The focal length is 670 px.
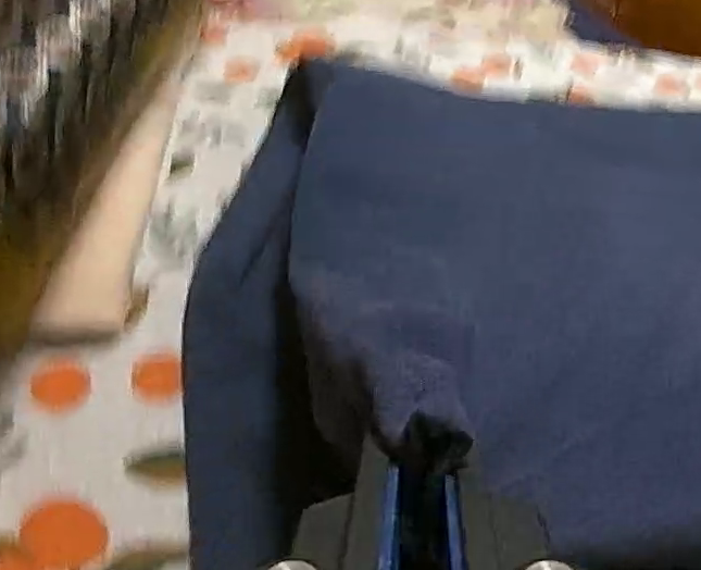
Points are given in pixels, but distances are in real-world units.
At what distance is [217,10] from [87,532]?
3.690 feet

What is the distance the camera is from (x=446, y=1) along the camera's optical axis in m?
1.289

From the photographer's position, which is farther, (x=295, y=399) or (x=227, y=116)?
(x=227, y=116)

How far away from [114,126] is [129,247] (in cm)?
4.5

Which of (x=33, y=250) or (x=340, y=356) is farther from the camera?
(x=33, y=250)

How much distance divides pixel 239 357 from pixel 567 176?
0.564 ft

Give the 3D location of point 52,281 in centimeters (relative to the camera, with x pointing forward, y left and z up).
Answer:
(21.4, 10.3, 0.1)

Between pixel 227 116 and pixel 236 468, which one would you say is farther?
pixel 227 116

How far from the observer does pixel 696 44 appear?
1673mm

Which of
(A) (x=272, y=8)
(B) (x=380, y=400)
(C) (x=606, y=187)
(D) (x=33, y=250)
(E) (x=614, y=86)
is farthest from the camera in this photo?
(A) (x=272, y=8)

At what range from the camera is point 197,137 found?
0.308m

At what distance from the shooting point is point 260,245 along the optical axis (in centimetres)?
24.3

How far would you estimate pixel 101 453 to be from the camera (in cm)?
18.4

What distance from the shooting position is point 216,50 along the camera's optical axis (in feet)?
1.241

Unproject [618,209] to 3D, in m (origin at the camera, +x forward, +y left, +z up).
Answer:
(0.278, -0.118, 0.034)

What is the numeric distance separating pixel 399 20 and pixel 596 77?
839mm

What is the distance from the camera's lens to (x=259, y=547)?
0.158 metres

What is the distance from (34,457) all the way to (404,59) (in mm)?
317

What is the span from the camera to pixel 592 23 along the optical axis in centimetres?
135.6

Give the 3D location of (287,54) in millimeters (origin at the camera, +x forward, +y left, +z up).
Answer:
(384, 40, 137)

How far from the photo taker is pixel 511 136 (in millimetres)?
305

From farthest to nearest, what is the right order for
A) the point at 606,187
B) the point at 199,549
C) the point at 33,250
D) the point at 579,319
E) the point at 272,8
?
the point at 272,8 → the point at 606,187 → the point at 579,319 → the point at 33,250 → the point at 199,549

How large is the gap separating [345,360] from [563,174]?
0.187 meters
